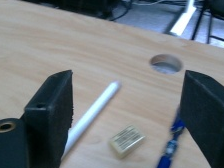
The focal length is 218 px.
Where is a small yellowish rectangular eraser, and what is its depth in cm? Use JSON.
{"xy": [126, 140], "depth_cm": 22.7}
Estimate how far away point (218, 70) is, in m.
0.323
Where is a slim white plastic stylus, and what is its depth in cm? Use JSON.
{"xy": [91, 114], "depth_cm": 25.7}
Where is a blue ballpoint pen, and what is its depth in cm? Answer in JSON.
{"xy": [166, 161], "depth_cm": 21.1}
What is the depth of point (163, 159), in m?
0.213
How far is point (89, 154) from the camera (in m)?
0.229
